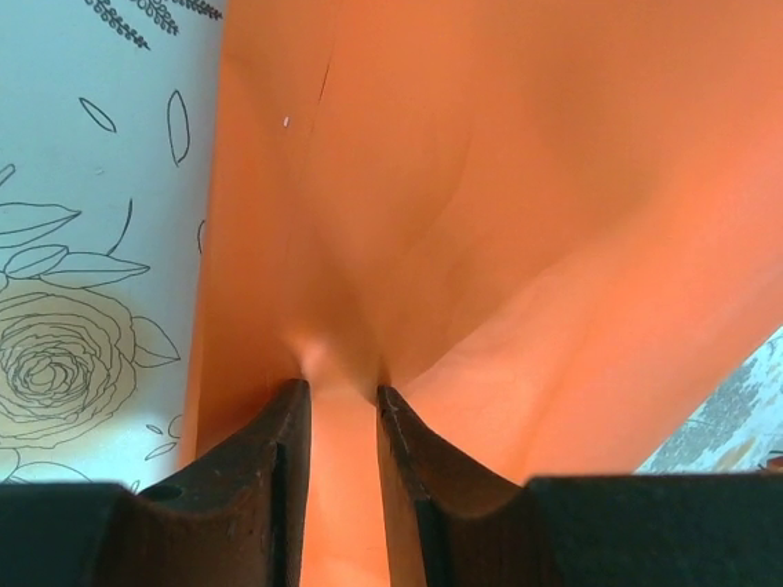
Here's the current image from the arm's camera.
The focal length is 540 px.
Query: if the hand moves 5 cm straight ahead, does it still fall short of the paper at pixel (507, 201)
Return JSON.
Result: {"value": false}
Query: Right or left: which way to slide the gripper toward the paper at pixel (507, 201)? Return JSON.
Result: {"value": "right"}
